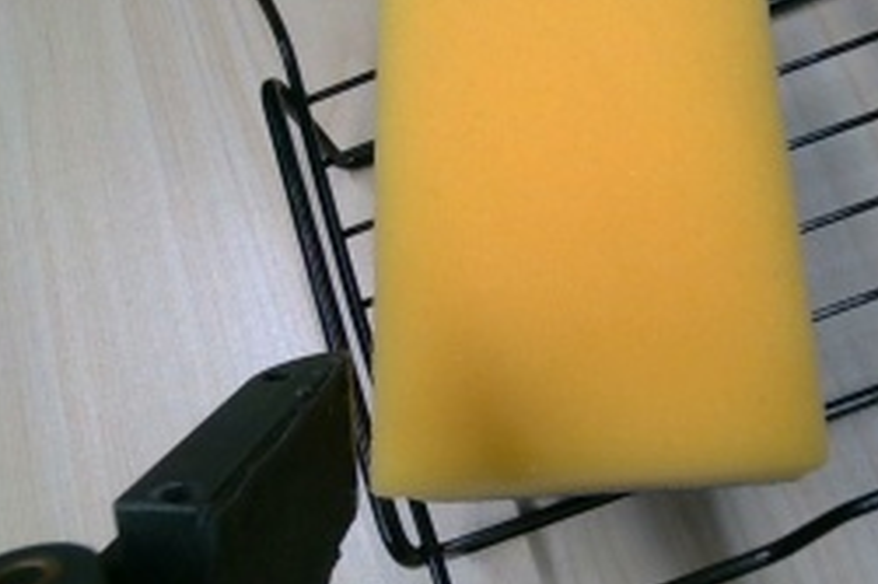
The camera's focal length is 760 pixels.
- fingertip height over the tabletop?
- About 7.0 centimeters
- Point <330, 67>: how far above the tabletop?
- About 0.0 centimeters
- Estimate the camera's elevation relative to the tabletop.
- About 18.1 centimeters
